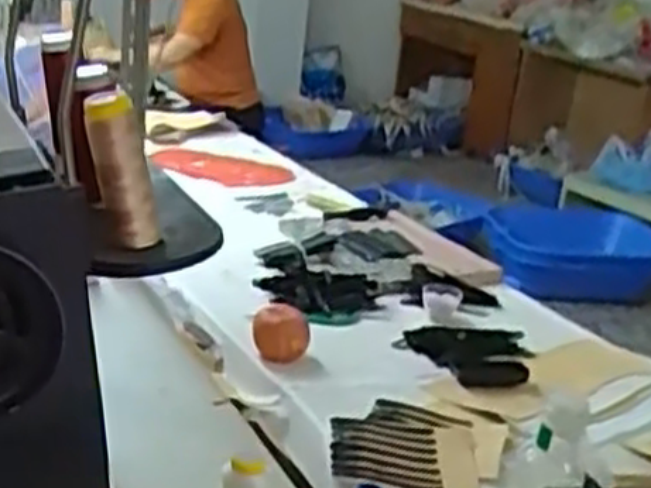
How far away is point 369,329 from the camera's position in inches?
74.01

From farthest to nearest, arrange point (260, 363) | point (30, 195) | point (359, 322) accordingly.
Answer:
point (359, 322), point (260, 363), point (30, 195)

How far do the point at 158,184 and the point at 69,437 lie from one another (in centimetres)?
26.9

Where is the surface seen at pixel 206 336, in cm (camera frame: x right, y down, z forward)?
(-19.8, 15.5, 178.4)

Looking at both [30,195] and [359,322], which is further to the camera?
[359,322]

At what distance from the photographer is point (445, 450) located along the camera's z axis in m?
1.472

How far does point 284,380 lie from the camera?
5.646 feet

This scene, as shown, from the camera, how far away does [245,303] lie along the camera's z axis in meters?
2.025

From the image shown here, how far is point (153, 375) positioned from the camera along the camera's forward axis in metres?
1.399

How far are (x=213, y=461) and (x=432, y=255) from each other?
1.039 metres

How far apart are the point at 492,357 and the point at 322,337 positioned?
280mm

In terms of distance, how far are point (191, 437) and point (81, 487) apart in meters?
0.646

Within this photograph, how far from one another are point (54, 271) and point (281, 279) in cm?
131.4

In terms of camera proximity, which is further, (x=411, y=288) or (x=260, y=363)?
(x=411, y=288)

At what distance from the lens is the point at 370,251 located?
7.644 feet

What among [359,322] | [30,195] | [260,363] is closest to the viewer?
[30,195]

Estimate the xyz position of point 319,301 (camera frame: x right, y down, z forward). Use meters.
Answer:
(-0.011, 0.102, 1.912)

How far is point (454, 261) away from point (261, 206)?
58.8cm

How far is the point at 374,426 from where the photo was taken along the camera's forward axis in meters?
1.494

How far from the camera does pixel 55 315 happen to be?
0.598 meters

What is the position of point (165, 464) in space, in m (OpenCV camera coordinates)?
(-0.194, 0.273, 1.291)

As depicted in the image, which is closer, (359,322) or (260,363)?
(260,363)

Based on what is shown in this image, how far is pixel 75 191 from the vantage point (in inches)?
27.36
